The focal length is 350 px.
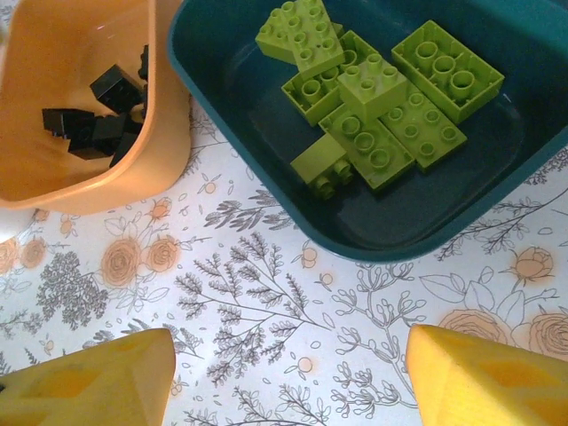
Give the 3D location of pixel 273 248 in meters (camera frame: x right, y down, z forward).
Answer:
(-0.009, 0.025, 0.244)

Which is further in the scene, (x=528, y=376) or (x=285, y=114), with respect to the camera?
(x=285, y=114)

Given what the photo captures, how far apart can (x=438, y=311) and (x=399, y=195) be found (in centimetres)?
7.3

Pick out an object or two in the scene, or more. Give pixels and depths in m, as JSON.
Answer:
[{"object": "teal tray", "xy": [399, 232], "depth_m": 0.217}]

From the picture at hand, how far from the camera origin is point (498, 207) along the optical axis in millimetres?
205

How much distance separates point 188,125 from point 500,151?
0.748 ft

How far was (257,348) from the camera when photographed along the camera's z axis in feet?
0.748

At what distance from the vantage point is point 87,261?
297 mm

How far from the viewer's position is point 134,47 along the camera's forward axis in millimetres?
349

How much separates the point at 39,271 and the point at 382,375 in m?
0.305

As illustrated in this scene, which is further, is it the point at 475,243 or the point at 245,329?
the point at 245,329

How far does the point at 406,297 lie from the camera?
20.8cm

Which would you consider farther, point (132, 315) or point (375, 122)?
point (132, 315)

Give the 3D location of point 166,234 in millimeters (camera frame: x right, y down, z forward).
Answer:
(-96, 18, 278)

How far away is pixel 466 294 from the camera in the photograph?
0.198 m

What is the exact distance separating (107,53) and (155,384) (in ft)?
1.248

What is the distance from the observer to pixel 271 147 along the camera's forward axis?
26.3 cm

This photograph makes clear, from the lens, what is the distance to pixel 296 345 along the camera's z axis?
0.724 feet
